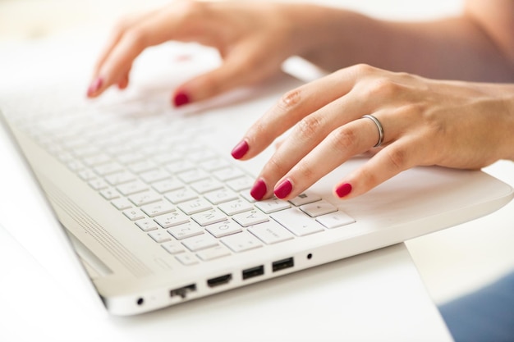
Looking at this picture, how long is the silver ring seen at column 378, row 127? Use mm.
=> 20 mm
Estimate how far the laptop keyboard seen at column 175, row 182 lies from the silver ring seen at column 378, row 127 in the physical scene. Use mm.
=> 137 mm
